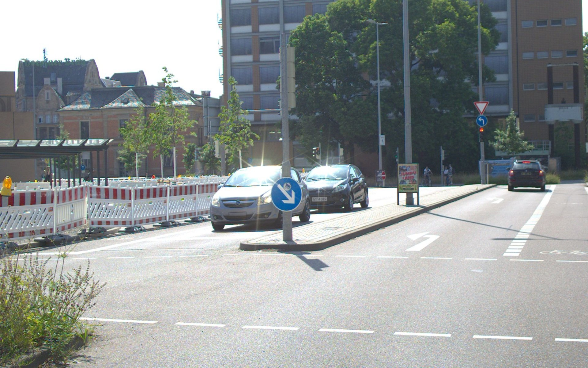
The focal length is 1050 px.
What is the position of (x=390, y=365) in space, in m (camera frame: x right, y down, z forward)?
(0.75, 1.39, 7.92)

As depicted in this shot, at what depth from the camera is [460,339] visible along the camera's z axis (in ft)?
29.9

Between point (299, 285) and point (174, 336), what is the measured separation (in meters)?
4.22

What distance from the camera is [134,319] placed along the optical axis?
1024 centimetres

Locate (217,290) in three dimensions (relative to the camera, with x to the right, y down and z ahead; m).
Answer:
(-0.89, 1.31, 12.64)

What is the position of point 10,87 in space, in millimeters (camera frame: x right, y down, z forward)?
(-16804, -5514, 62589)

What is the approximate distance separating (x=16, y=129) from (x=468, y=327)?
4691 centimetres

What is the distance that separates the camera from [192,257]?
17.2 metres

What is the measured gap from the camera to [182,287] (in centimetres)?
1288

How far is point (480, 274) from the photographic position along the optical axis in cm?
1428

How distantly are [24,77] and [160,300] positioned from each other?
5379cm

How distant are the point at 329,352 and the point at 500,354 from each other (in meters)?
1.38

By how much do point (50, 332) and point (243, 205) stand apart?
15582mm

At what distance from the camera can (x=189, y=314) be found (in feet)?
34.5

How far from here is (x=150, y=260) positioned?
16.9 m

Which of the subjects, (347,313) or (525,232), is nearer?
(347,313)

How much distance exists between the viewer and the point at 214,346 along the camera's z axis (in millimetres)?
8751

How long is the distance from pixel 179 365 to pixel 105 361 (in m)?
0.57

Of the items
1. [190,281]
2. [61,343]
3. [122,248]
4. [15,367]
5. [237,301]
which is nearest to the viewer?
[15,367]

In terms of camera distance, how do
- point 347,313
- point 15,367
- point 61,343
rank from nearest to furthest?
point 15,367 < point 61,343 < point 347,313

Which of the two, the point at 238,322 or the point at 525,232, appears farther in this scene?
the point at 525,232

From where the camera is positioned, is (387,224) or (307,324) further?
(387,224)

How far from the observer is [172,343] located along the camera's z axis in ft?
29.2
